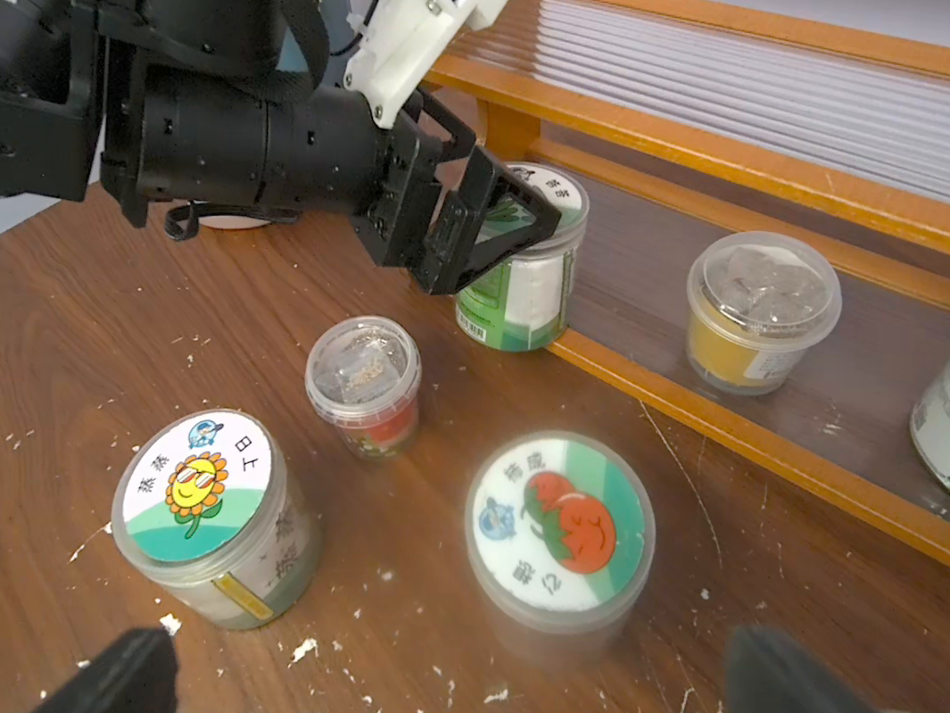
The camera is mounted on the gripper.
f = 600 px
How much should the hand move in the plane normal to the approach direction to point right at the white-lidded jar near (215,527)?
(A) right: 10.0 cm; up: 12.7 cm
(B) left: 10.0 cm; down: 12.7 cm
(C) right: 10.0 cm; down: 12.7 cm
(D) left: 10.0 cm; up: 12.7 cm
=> (B)
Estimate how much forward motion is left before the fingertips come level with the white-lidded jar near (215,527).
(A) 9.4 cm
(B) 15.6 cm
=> (B)
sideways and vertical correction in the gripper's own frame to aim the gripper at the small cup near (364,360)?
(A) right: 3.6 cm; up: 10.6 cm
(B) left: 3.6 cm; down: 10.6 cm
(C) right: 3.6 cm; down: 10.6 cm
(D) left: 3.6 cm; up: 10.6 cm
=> (B)
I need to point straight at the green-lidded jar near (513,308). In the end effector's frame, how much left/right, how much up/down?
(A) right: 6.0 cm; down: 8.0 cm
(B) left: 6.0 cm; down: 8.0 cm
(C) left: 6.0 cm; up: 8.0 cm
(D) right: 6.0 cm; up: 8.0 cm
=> (A)
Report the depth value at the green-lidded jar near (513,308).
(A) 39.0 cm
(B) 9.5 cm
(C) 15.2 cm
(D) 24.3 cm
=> (A)
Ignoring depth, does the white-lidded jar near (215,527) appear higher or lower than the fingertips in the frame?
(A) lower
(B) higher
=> (B)
